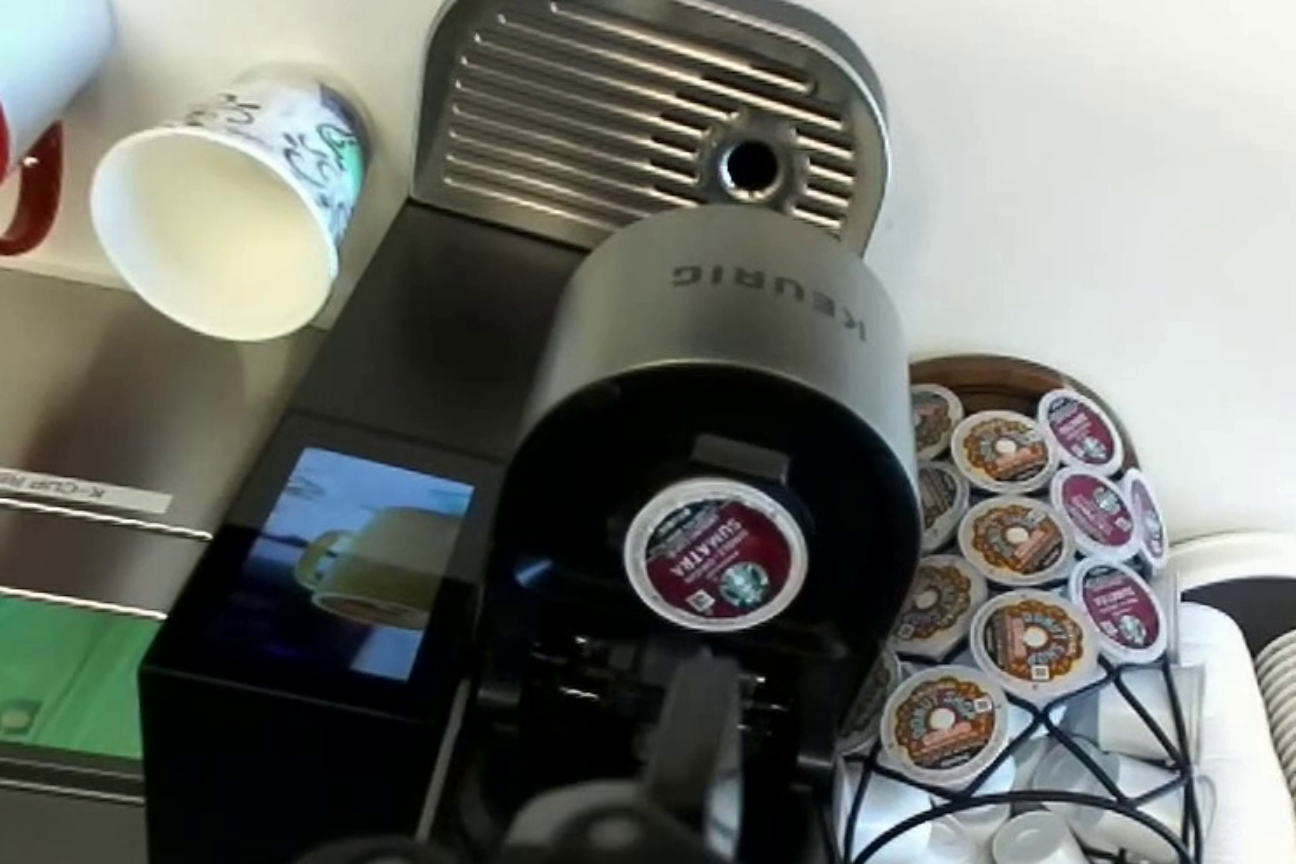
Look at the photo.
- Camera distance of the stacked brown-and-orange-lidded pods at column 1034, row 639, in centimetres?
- About 49.7cm
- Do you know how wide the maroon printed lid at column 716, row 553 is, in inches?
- About 2.0in
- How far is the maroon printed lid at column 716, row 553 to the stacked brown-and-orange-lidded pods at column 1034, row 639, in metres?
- About 0.186m
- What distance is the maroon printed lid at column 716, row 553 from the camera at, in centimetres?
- About 34.9cm
